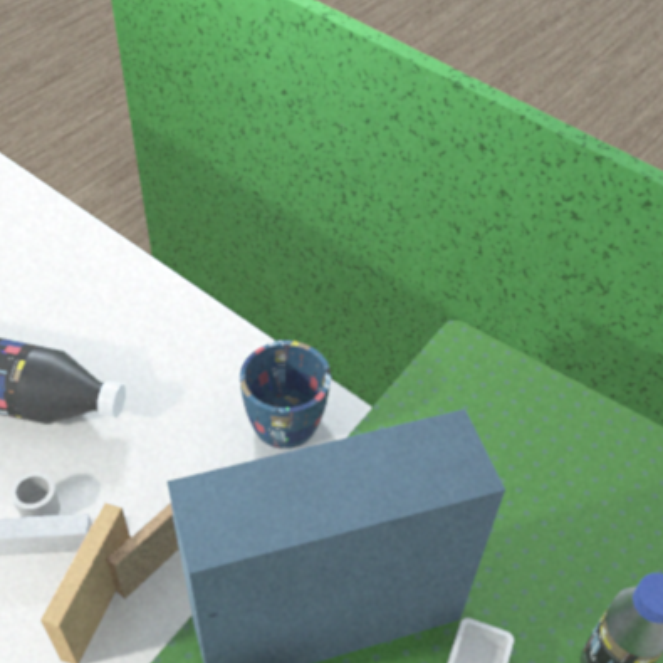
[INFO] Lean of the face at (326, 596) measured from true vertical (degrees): 0
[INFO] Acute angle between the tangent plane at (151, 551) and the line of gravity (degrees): 0
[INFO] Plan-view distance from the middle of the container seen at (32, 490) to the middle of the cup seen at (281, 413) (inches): 8.7
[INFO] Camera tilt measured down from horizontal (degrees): 48
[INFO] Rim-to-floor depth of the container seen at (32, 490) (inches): 1.0
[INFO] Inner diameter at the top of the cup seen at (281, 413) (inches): 2.7
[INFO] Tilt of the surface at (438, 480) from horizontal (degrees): 0
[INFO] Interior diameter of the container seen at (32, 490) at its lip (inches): 1.0
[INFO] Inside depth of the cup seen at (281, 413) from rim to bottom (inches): 2.5
